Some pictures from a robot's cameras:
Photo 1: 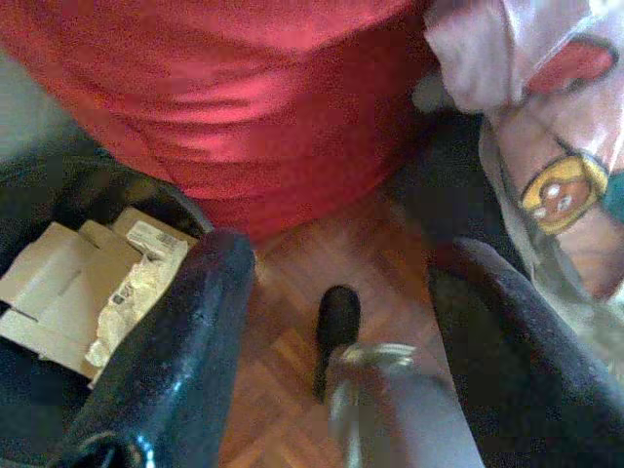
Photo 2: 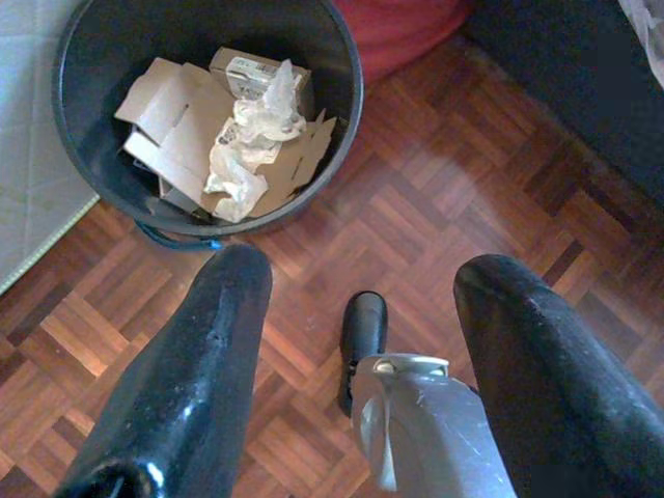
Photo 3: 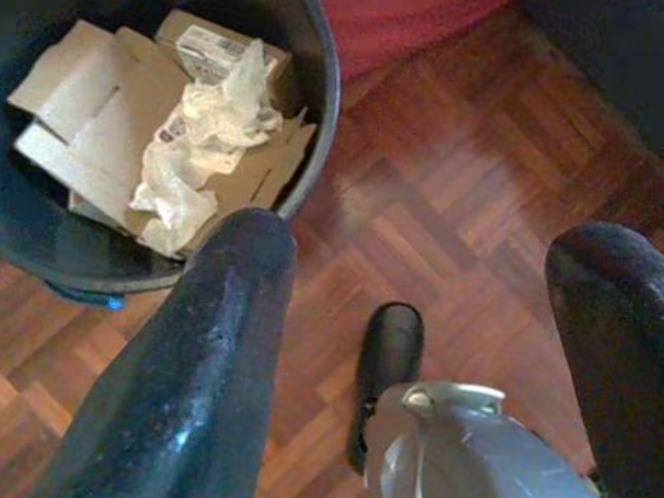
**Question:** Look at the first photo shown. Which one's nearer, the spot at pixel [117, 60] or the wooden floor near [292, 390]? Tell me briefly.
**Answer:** the spot at pixel [117, 60]

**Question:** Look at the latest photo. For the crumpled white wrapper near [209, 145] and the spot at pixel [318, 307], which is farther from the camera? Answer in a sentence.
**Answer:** The spot at pixel [318, 307] lies farther out.

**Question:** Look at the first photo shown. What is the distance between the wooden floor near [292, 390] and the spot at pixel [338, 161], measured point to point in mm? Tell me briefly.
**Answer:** Close to 384 mm.

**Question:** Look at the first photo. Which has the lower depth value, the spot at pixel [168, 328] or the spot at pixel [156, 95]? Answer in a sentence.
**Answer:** The spot at pixel [168, 328] is in front.

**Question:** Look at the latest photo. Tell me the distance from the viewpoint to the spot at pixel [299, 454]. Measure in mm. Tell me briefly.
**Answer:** Looks like 679 mm.

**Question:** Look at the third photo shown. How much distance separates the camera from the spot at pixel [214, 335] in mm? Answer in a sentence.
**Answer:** The spot at pixel [214, 335] sits about 66 mm away.

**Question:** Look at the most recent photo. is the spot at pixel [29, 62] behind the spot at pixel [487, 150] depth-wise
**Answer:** No

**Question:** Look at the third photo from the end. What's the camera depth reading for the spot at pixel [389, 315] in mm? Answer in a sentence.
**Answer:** The camera is 683 mm from the spot at pixel [389, 315].

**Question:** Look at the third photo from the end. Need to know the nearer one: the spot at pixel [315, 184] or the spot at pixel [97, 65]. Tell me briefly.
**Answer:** The spot at pixel [97, 65], I think.

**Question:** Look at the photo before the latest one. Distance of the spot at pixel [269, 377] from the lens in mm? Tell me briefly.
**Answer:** About 666 mm from the camera.

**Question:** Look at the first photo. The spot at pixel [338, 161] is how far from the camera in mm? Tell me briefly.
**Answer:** 518 mm or so.

